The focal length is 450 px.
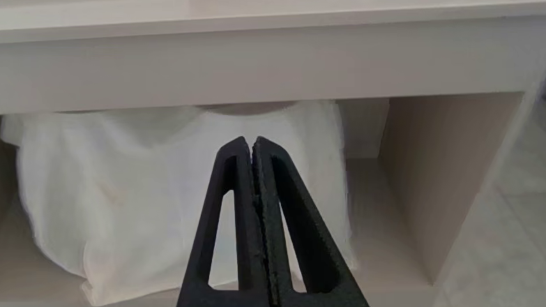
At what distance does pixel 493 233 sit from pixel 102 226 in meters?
1.163

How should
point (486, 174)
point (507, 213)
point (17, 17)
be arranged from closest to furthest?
point (17, 17) < point (486, 174) < point (507, 213)

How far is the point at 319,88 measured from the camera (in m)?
0.514

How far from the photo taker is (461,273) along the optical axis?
50.99 inches

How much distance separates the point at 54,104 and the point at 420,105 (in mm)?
606

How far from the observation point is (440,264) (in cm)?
77.5

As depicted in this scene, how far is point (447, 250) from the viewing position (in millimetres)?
753

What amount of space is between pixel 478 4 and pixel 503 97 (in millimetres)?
167

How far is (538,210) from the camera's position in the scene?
58.94 inches

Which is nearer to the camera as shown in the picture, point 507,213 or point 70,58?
point 70,58

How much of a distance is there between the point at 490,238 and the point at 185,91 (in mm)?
1204

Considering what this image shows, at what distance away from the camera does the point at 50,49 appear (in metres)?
0.441

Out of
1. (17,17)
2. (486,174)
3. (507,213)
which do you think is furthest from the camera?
(507,213)

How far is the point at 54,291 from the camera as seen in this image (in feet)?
2.437

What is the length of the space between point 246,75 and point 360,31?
0.399 ft

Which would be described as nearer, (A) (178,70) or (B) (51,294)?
(A) (178,70)

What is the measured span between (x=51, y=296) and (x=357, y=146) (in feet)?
2.268

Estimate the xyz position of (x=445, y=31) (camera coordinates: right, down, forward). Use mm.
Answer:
(169, -122, 485)

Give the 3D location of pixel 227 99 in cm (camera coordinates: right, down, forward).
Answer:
(-5.2, -6.0, 50.9)

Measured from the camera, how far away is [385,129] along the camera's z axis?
0.999m

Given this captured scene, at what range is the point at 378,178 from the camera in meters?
0.985

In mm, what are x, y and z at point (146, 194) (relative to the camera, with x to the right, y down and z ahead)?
(-200, 64, 698)
